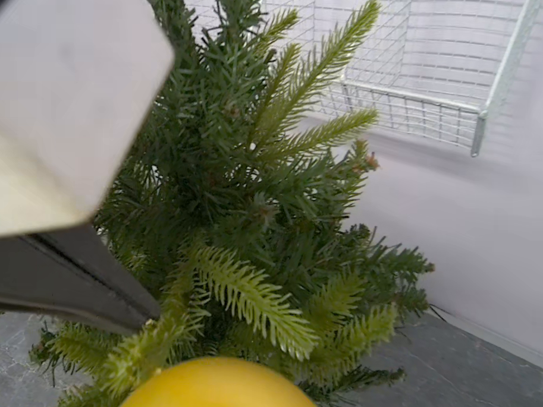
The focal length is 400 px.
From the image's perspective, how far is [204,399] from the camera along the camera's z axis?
7.5 cm

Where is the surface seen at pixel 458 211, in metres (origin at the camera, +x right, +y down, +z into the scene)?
(0.215, 0.010, 0.511)

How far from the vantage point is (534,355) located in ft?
1.687

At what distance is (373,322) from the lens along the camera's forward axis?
174 mm

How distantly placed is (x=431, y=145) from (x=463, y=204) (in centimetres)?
7.4

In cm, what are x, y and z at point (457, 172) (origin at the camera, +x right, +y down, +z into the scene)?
(20.6, -3.2, 49.5)

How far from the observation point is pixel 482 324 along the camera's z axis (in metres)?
0.556

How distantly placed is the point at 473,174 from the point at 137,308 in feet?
1.485

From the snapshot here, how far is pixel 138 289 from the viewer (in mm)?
120

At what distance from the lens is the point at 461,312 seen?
0.568 meters

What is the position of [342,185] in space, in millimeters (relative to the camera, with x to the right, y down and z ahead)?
(36, -9, 221)

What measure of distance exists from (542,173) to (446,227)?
11.2cm

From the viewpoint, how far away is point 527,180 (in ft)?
1.505

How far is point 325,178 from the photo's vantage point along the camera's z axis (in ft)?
0.694

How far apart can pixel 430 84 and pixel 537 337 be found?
0.309m

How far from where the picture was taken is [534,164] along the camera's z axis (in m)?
0.451

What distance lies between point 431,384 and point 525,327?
145mm
